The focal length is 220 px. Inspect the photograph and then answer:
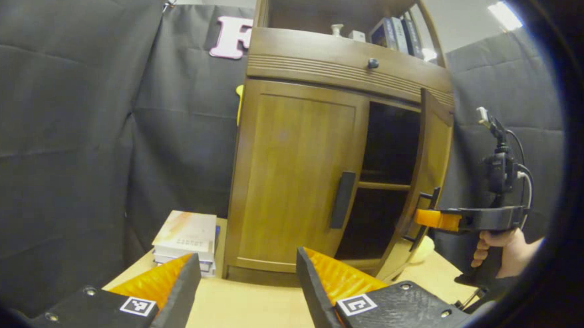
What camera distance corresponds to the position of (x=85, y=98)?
0.48m

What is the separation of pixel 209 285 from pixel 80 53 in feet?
3.52

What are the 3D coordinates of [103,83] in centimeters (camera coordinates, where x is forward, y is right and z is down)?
(54.6, -74.7, -37.4)

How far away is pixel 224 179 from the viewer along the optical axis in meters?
0.99

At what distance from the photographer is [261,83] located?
44.0 centimetres

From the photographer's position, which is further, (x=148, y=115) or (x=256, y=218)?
(x=148, y=115)

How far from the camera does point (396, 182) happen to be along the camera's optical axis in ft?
1.92

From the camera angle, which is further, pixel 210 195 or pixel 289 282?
pixel 210 195

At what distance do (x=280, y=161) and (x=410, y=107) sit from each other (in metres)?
0.39

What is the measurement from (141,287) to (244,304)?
547 mm

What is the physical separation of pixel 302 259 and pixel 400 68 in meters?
0.56

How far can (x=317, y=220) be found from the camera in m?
0.52

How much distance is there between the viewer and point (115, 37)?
52.7cm

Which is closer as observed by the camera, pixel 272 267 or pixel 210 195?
pixel 272 267

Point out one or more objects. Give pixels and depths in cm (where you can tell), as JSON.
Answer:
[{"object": "tabletop", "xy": [247, 325]}, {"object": "shoe cabinet", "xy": [333, 162], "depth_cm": 49.0}]

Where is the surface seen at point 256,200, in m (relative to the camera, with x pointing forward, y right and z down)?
(0.490, -0.081, 0.098)

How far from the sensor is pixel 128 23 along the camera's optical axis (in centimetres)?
56.3

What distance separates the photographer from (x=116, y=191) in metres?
0.68
